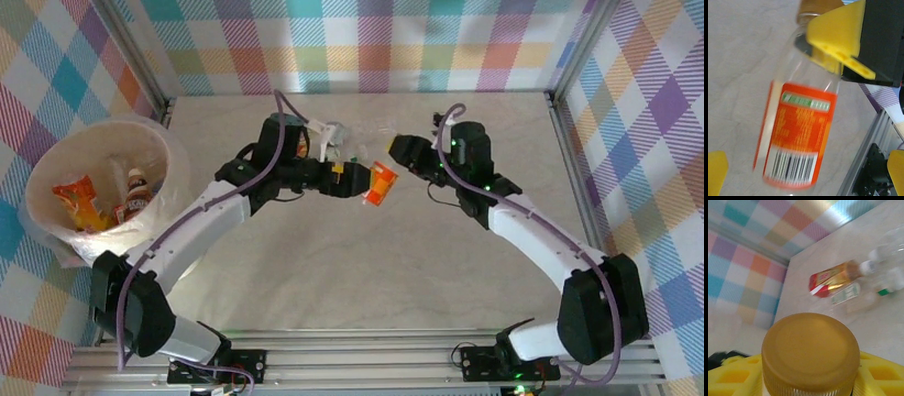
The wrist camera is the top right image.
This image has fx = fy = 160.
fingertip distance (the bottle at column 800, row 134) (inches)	1
